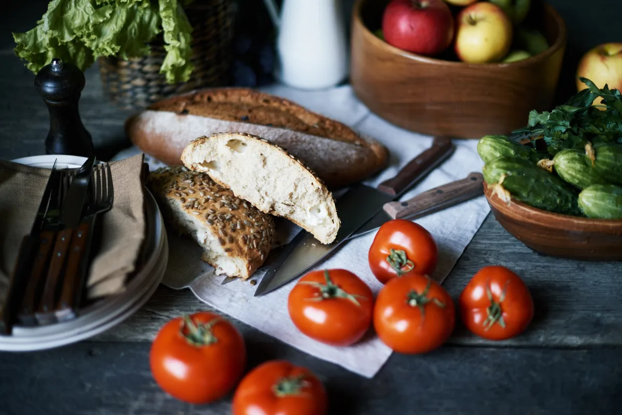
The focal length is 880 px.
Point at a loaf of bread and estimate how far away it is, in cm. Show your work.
Location: (261, 122)
Opposite edges: (127, 120), (386, 152)
Size in pixels = sqrt((386 - 127)^2 + (152 - 120)^2) = 261 px
Real size: about 29.9 cm
Depth = focal length * real size / size in pixels = 880 * 29.9 / 261 = 100.8 cm
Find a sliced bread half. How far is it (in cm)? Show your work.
Location: (266, 180)
Opposite edges: (195, 140), (339, 222)
Size in pixels = sqrt((339 - 195)^2 + (222 - 140)^2) = 166 px
Real size: about 17.1 cm
Depth = focal length * real size / size in pixels = 880 * 17.1 / 166 = 90.7 cm
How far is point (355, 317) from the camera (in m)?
0.792
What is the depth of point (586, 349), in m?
0.834
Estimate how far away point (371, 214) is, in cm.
96.2
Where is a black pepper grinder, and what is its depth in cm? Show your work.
Location: (63, 109)
Opposite edges: (55, 58), (72, 155)
Size in pixels = sqrt((72 - 55)^2 + (155 - 58)^2) = 98 px
Real size: about 10.5 cm
Depth = focal length * real size / size in pixels = 880 * 10.5 / 98 = 94.3 cm
